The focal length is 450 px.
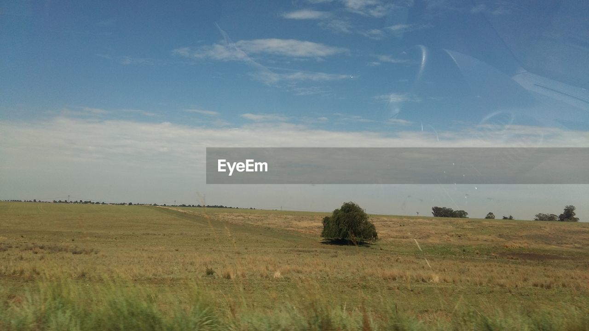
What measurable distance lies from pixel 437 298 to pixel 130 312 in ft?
40.3

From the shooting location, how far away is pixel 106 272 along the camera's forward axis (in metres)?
18.8

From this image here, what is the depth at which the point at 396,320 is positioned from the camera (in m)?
6.77

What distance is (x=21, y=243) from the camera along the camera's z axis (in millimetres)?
37125

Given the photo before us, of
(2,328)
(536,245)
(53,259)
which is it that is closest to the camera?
(2,328)

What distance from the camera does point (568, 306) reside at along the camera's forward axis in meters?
8.20

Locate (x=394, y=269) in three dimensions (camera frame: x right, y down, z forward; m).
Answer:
(5.84, 6.11, 26.22)

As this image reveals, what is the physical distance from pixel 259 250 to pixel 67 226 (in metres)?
41.7

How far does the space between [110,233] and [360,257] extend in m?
35.1

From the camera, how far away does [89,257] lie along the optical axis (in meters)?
27.9

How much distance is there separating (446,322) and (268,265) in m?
20.3

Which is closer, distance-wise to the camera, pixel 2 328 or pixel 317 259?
pixel 2 328

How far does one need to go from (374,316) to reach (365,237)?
5001cm

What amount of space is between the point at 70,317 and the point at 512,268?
1349 inches

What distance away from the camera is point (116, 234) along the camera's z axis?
57.3m

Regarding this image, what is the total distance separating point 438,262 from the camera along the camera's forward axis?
37188 mm

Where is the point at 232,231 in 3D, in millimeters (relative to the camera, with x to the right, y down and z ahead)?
(-9456, 10089, 68312)

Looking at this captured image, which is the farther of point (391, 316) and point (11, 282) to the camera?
point (11, 282)

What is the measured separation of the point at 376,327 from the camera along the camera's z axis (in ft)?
21.6

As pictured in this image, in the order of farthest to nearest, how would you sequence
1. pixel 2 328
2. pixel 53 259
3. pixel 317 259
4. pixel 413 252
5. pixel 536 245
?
pixel 536 245 → pixel 413 252 → pixel 317 259 → pixel 53 259 → pixel 2 328

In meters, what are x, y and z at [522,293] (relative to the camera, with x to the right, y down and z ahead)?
(9.94, 5.56, 19.48)

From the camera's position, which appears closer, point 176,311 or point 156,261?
point 176,311

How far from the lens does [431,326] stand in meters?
6.88
